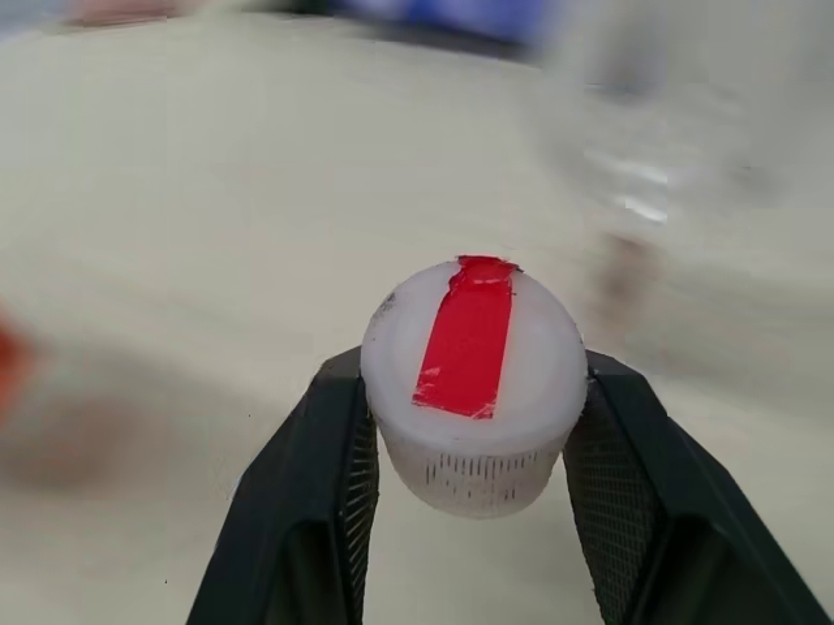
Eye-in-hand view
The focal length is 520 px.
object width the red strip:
1.1 cm
